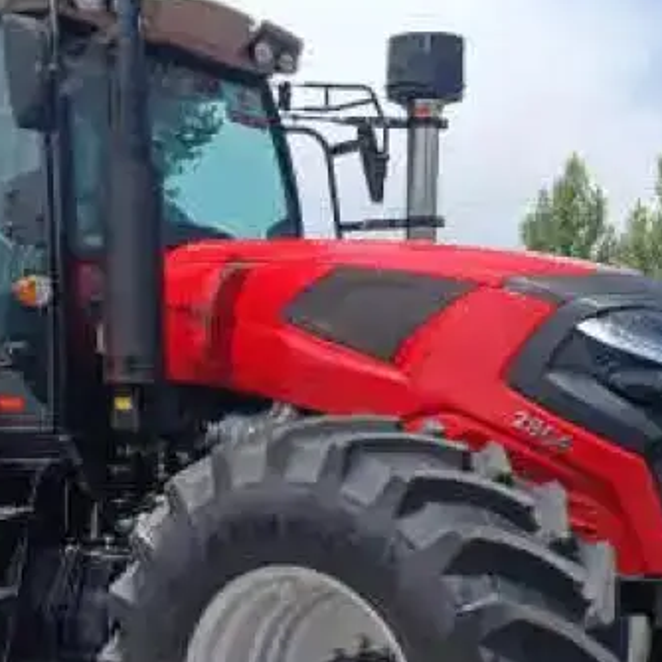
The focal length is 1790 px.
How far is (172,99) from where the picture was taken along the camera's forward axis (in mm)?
5794

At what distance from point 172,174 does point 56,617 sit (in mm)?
1442

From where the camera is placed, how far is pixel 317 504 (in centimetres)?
395

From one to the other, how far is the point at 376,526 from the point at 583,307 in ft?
3.08

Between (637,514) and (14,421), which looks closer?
(637,514)

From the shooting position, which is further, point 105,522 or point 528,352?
point 105,522

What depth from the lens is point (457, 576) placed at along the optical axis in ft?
12.2

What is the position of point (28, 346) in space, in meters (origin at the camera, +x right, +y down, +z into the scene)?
(-0.91, 0.05, 5.37)

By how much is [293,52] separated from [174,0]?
2.06 ft

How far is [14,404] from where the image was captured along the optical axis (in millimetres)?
5357

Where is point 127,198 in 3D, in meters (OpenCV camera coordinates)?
(-0.54, -0.35, 4.78)

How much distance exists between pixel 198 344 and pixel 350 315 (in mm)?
533

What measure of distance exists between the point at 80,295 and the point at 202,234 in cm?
48

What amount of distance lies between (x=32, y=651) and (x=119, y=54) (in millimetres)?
1748

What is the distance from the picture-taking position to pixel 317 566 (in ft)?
13.0

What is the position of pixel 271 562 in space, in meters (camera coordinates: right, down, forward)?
(-0.14, 0.53, 4.05)

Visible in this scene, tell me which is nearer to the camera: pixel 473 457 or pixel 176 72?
pixel 473 457

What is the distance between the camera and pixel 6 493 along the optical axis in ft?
17.9

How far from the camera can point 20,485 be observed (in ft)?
17.9

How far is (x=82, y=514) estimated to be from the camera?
5447mm

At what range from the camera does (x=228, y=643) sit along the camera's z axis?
427 cm
